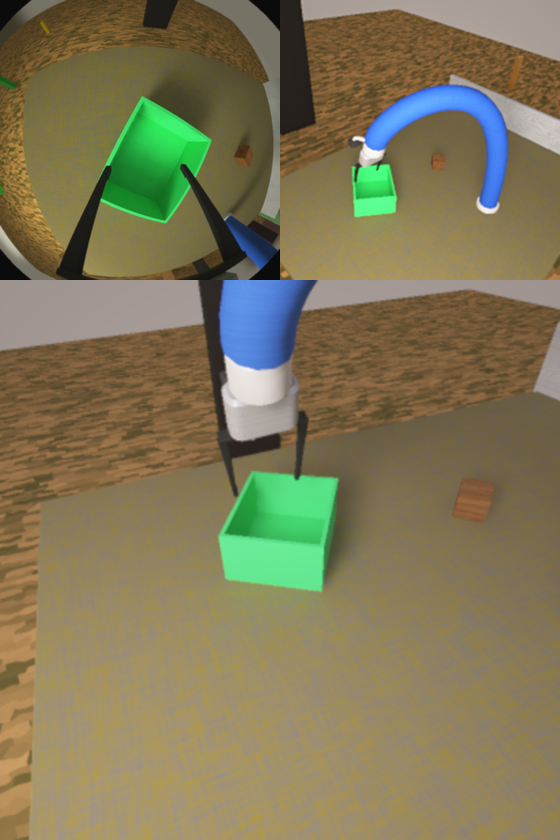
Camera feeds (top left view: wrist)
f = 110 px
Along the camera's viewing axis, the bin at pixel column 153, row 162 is 0.249m out.
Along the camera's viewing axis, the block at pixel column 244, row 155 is 0.241m out.
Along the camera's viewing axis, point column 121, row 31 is 0.856m out.
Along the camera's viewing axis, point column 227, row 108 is 0.281m out.
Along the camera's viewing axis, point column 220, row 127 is 0.275m out.
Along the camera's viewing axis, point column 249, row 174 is 0.300m out.
